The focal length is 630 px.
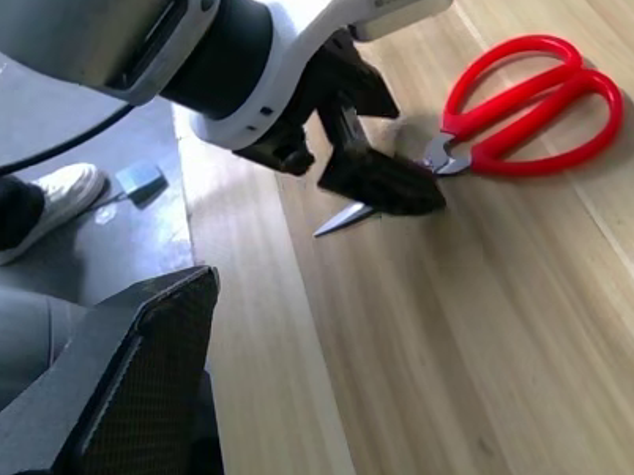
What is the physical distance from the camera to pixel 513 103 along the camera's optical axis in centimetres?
31.2

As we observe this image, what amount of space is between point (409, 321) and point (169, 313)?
0.638 feet

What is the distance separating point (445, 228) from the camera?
0.288m

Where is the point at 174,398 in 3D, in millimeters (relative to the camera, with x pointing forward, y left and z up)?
(83, 19, -21)

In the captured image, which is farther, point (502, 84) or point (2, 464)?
point (502, 84)

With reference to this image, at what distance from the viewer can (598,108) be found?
29.7 cm

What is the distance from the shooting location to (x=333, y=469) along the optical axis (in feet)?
0.803

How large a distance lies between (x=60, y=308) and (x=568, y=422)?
34.7 cm

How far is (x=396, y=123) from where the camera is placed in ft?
1.114

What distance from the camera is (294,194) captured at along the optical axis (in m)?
0.329

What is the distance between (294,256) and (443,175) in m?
0.084

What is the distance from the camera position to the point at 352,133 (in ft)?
0.897

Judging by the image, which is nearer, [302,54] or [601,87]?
[302,54]

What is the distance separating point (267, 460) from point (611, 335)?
0.484 ft

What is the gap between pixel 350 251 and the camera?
29.7cm

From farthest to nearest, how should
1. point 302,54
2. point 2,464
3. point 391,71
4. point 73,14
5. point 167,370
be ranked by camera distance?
1. point 391,71
2. point 302,54
3. point 73,14
4. point 167,370
5. point 2,464

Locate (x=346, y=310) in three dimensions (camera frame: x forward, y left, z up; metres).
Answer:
(0.280, -0.014, -0.033)

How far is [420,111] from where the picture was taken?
13.26 inches

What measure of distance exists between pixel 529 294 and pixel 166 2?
178 millimetres

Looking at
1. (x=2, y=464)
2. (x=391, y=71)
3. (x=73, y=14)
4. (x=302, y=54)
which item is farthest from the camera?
(x=391, y=71)

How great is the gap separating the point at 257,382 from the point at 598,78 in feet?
0.723

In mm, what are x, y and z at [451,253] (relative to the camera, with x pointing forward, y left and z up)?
(278, -61, -7)
